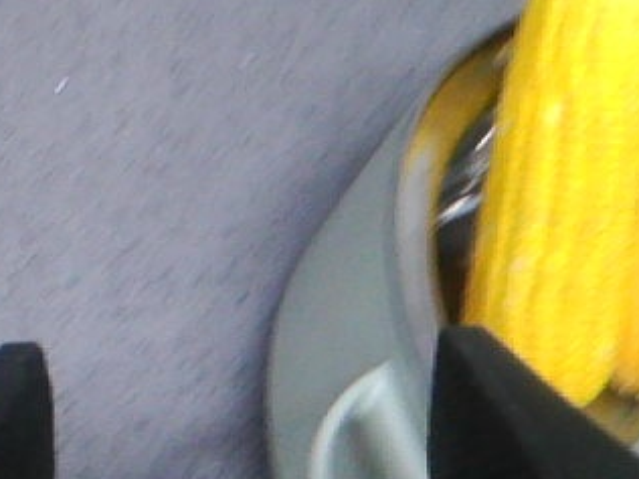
How far into the scene is pixel x=542, y=156, counting from the camera? Reply in plain English.
Along the camera's viewing axis, pixel x=542, y=156 is 12.3 inches out.
What's the distance from my viewpoint to pixel x=233, y=217? Reply in plain English.
From the viewpoint of this photo, pixel x=233, y=217 is 17.0 inches away.
How far off is pixel x=261, y=437 from pixel x=233, y=217? Reply in plain English.
A string stretched from pixel x=233, y=217 to pixel x=261, y=437 would measure 3.8 inches.
